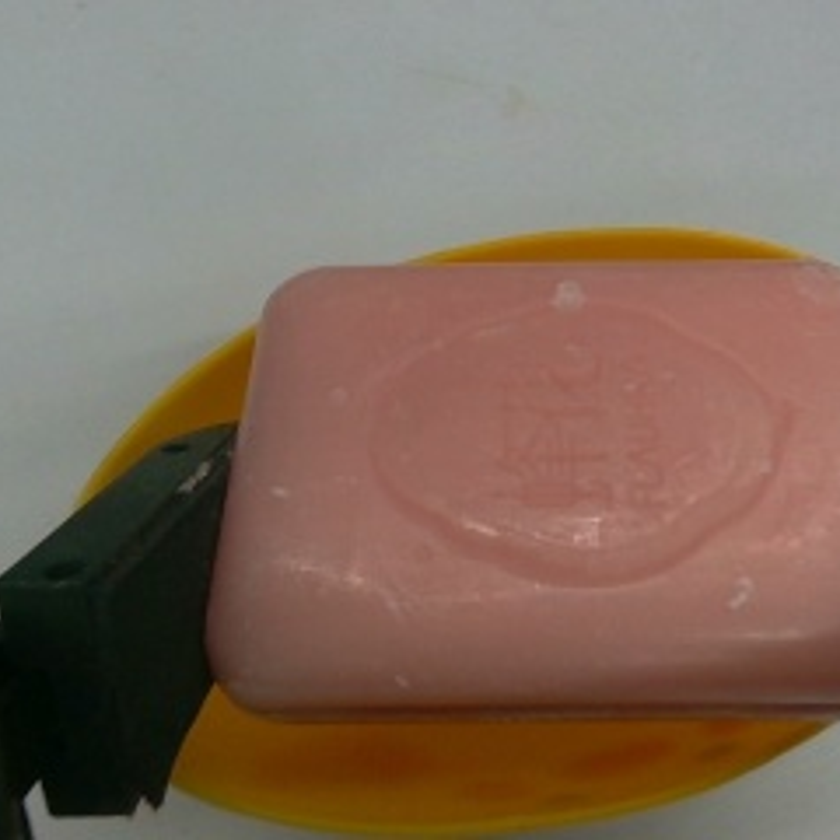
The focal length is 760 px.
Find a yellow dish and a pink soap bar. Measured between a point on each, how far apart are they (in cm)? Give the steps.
Yellow dish: at (418, 799), depth ≈ 9.7 cm
Pink soap bar: at (579, 505), depth ≈ 7.2 cm
Offset in the image plane ≈ 4.4 cm
Depth offset = 9.7 - 7.2 = 2.5 cm
Total distance = √(offset in the image plane² + depth offset²) = √(4.4² + 2.5²) = 5.1 cm
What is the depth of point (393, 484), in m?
0.074
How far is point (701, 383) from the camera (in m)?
0.078
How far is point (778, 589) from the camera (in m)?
0.070
